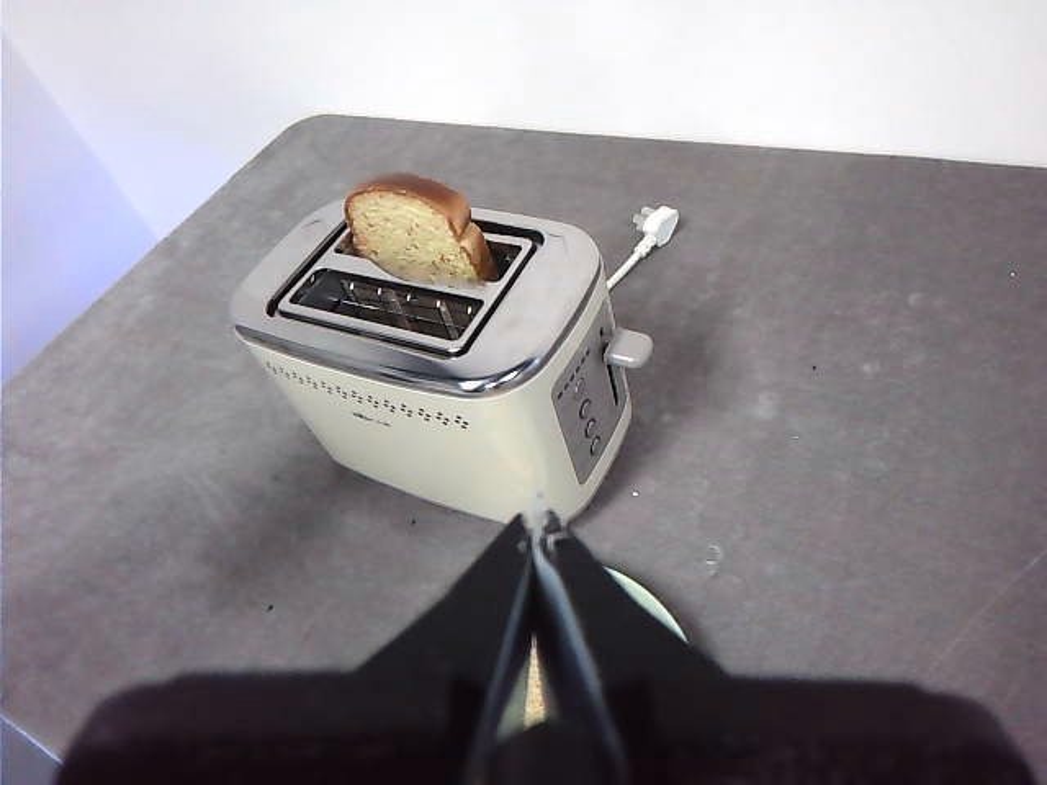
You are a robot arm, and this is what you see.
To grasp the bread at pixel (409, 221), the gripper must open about 67 mm.
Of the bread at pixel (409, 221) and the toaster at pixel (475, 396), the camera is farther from the bread.
